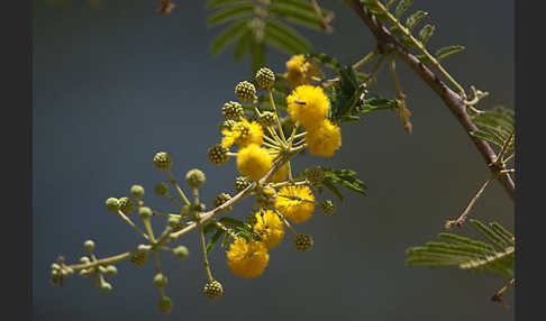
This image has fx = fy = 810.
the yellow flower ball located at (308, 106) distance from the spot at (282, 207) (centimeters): 3
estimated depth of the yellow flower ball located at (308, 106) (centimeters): 21
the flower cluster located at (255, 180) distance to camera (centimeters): 20
